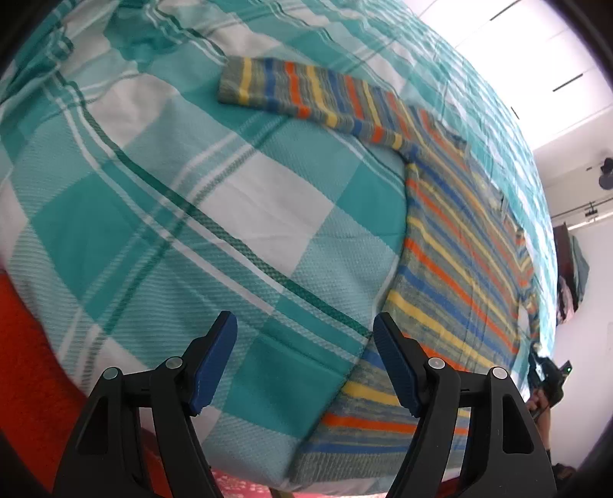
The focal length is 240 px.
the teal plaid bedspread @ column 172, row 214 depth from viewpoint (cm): 14
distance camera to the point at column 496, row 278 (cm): 29
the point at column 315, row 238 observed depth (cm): 18
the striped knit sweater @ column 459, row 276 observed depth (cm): 24
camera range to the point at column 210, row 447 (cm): 10
